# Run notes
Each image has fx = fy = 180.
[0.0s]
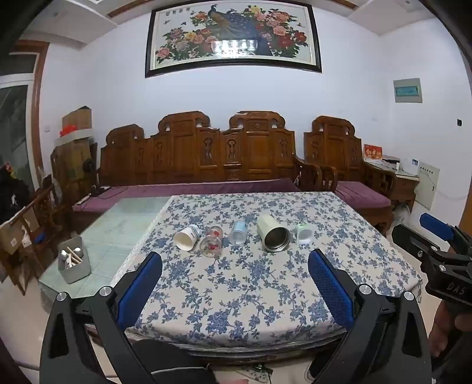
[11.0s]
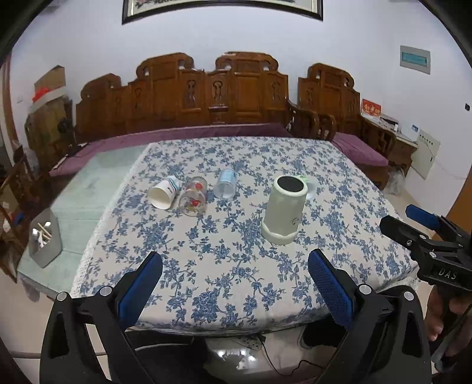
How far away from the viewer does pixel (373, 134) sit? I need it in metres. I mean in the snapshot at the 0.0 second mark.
1.55
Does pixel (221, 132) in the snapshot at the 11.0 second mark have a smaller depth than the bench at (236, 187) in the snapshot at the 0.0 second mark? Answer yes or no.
yes
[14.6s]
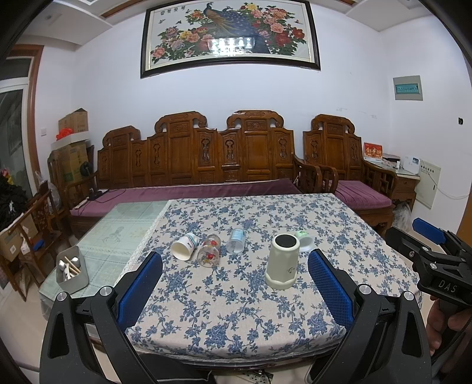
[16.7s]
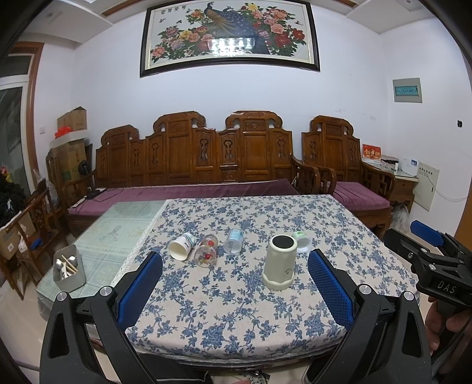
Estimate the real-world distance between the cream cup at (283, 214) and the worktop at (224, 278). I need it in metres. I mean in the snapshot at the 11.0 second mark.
0.17
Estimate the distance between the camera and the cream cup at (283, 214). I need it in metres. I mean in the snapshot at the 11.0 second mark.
0.34
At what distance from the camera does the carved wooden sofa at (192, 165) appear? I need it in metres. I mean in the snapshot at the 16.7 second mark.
1.64
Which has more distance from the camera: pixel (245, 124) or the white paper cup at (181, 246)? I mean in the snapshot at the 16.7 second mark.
pixel (245, 124)
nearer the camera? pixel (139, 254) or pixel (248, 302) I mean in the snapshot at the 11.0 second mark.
pixel (248, 302)
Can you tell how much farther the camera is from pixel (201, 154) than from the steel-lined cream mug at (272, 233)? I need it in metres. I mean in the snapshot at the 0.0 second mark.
1.10
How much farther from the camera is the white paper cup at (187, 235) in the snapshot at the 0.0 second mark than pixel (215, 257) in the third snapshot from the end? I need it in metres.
0.20
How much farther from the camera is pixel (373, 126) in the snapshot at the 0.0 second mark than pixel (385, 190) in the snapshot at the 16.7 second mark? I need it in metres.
0.31
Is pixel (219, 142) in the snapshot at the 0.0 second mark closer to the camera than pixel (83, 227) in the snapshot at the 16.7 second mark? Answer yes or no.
no
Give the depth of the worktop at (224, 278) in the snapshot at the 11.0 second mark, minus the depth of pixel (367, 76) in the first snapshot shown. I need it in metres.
-0.99
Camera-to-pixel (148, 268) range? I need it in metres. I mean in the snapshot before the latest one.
0.09
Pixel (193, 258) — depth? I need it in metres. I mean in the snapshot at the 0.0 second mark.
0.54
